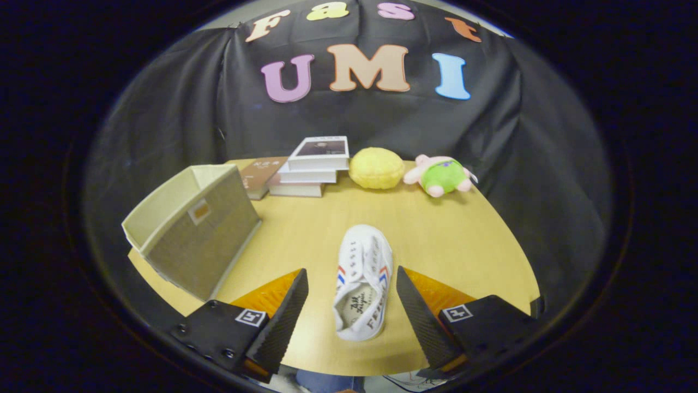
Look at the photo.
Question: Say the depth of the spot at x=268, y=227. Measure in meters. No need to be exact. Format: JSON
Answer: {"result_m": 0.39}

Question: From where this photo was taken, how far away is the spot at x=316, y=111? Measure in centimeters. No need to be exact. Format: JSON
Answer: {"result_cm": 77}

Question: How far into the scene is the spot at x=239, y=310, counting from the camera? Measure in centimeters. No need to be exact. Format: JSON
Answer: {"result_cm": 6}

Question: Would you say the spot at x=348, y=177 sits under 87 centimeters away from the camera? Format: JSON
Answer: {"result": true}

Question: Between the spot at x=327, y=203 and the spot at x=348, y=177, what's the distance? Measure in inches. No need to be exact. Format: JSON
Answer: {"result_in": 7}

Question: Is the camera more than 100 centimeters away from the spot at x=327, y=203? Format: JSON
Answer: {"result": false}

